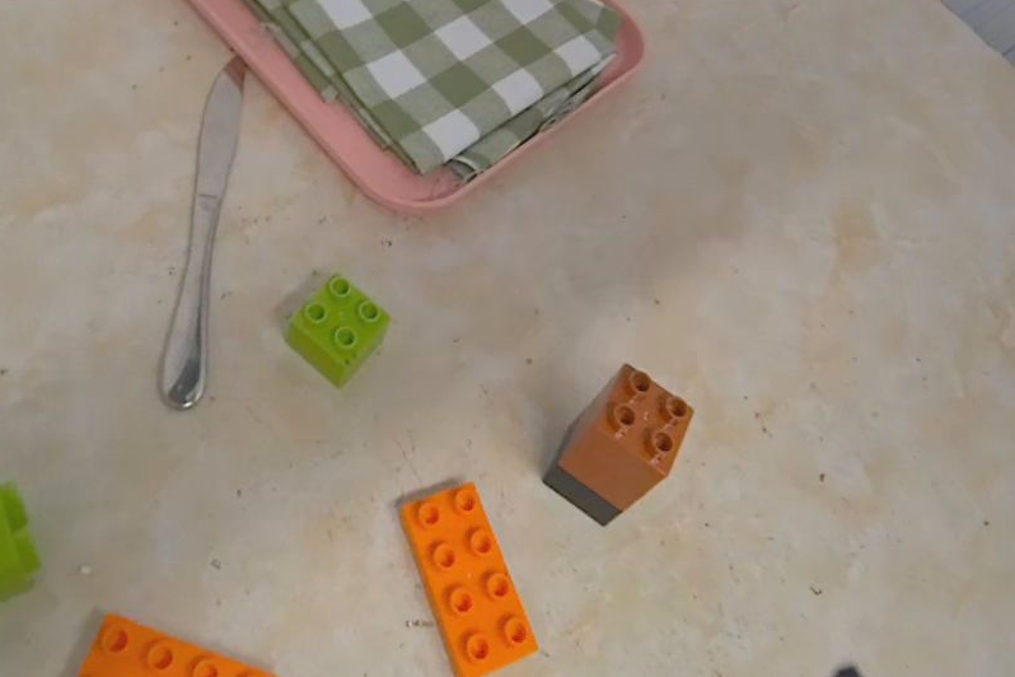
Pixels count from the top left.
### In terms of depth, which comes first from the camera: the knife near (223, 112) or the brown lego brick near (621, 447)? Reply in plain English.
Of the knife near (223, 112) and the brown lego brick near (621, 447), the camera is closer to the brown lego brick.

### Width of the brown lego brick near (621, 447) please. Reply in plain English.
Side to side, the width of the brown lego brick near (621, 447) is about 3.6 centimetres.

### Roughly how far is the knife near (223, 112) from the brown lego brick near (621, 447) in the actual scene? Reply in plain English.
The distance of the knife near (223, 112) from the brown lego brick near (621, 447) is about 23.5 centimetres.

